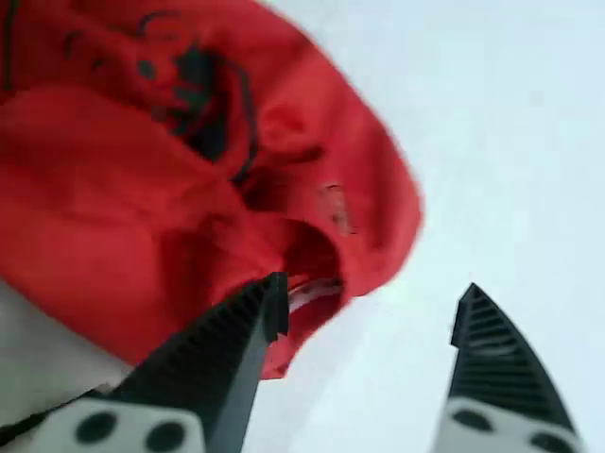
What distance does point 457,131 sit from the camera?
25.5cm

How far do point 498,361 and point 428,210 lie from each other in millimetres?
167

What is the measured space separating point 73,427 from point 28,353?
0.561 feet

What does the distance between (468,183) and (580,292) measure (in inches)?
4.29

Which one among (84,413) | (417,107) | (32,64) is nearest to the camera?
(84,413)

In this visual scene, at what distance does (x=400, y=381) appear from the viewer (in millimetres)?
256

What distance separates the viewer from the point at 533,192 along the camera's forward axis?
26.8 cm

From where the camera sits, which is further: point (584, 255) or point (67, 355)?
point (584, 255)

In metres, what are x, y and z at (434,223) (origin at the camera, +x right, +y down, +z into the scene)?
(0.073, -0.002, 0.254)

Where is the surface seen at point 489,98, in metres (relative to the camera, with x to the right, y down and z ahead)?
(0.107, -0.078, 0.259)

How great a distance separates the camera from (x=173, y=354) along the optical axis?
96 millimetres

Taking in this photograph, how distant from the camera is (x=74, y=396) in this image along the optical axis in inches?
8.46

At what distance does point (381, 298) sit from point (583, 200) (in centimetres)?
15.0

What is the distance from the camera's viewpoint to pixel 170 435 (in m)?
0.072

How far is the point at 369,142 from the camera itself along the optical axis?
0.773 feet

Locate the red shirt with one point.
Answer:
[132, 198]

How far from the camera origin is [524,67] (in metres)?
0.264

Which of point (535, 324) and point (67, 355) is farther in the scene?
point (535, 324)
